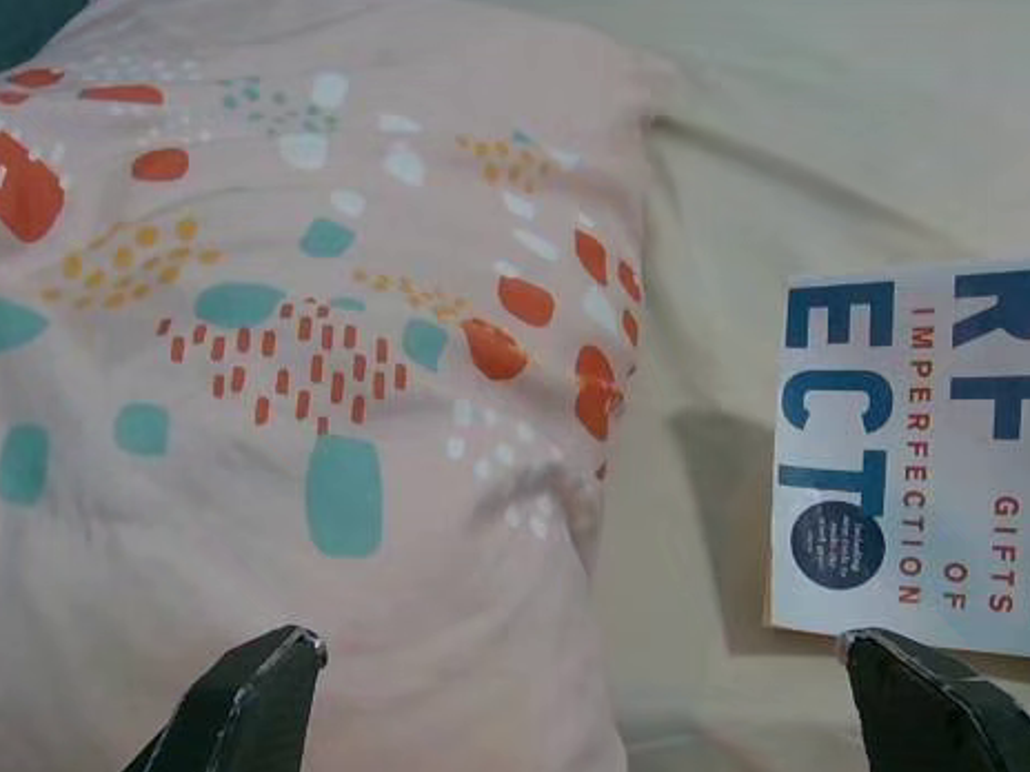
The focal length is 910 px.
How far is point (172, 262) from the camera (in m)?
0.31
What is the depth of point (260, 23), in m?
0.50
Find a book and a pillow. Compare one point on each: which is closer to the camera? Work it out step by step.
Book: at (1000, 427), depth ≈ 34.2 cm
Pillow: at (220, 322), depth ≈ 28.5 cm
Compare the depths: 28.5 < 34.2
Closer: pillow
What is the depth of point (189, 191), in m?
0.33
